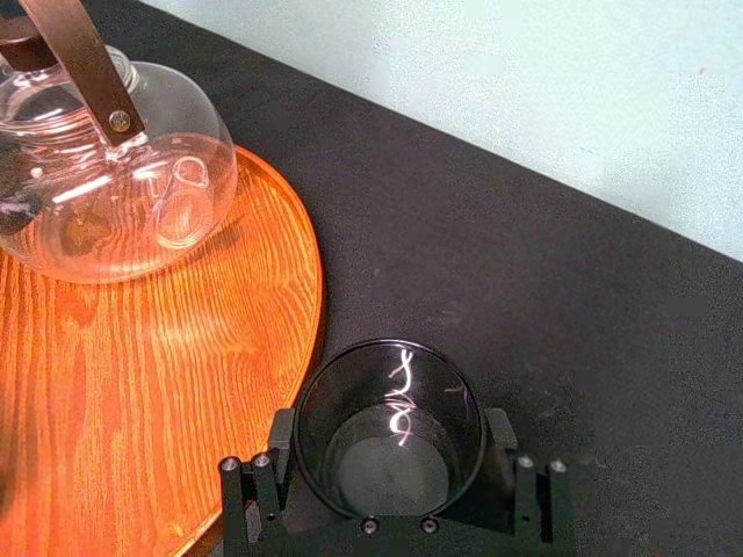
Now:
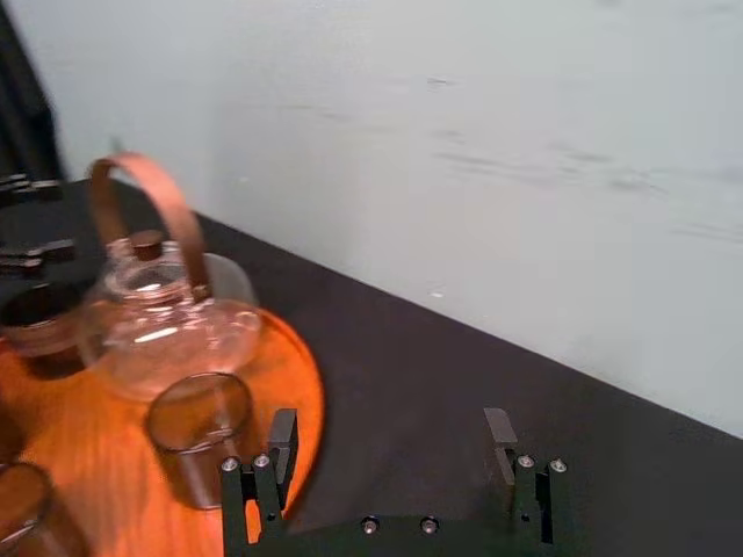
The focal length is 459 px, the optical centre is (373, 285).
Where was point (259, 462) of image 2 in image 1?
on the gripper
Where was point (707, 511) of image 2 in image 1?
out of view
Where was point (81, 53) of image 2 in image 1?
out of view
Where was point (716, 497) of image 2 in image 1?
out of view
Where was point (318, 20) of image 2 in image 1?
out of view
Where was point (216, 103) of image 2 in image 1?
out of view
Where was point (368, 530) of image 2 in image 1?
on the gripper
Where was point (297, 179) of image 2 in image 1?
out of view
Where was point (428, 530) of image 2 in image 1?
on the gripper
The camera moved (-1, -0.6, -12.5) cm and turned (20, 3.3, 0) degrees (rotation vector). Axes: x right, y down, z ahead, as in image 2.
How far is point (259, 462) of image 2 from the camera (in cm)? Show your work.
Match in image 1: it moves with the camera, so can't triangulate
Estimated depth ≈ 15.1 cm
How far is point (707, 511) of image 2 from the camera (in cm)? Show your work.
Match in image 1: out of view, so can't triangulate
Estimated depth ≈ 28.9 cm
